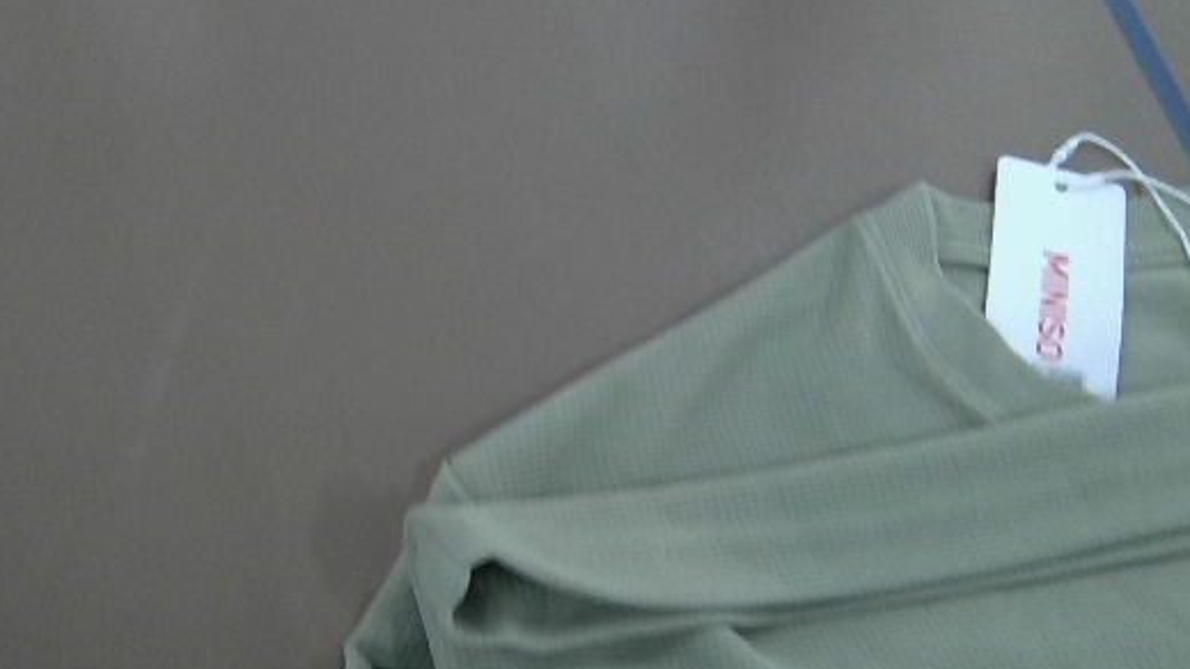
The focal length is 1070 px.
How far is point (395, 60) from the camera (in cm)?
32.2
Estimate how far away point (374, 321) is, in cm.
28.6
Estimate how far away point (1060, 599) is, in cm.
27.0
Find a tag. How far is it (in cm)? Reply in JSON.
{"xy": [1058, 241], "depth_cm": 31.7}
